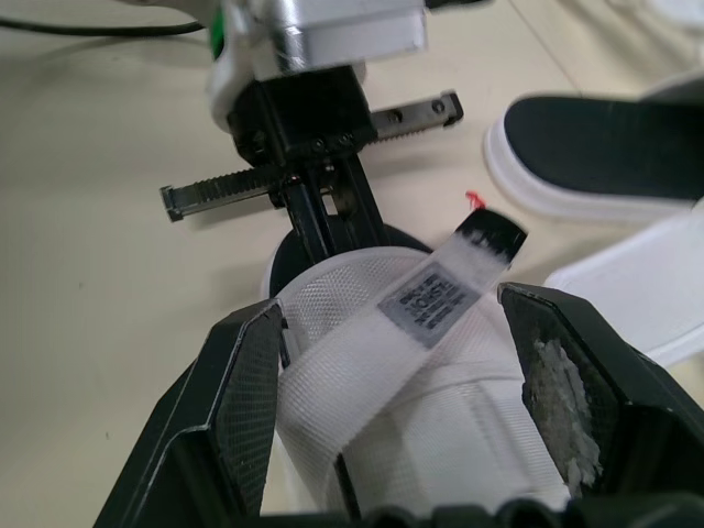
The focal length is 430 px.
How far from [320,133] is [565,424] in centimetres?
10.4

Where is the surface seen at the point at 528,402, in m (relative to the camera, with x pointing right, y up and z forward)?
(0.036, -0.027, 0.088)

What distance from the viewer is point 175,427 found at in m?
0.061

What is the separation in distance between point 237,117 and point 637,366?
13.5 centimetres

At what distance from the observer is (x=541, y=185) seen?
0.228m

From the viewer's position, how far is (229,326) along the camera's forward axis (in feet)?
0.265

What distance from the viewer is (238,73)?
12.9 centimetres

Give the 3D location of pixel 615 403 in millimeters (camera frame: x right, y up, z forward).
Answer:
(38, -19, 62)

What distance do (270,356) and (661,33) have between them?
471 millimetres

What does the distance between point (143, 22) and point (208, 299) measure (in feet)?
0.568

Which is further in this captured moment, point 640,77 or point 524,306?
point 640,77

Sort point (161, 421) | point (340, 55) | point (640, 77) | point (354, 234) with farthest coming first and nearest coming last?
point (640, 77) → point (354, 234) → point (340, 55) → point (161, 421)

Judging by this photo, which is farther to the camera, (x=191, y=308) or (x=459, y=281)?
(x=191, y=308)

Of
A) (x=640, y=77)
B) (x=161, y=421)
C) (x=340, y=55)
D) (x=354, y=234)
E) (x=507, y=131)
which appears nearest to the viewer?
(x=161, y=421)

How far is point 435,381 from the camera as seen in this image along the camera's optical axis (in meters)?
0.114

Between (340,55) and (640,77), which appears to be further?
(640,77)

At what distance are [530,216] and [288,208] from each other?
5.82 inches

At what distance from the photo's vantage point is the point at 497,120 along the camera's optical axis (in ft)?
0.822

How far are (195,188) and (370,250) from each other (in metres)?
0.068

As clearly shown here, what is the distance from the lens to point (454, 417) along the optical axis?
0.110 meters

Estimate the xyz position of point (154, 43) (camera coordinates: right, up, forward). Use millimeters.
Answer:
(-110, 126, 235)

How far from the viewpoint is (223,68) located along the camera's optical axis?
0.131m

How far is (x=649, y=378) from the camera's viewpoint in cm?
6.3
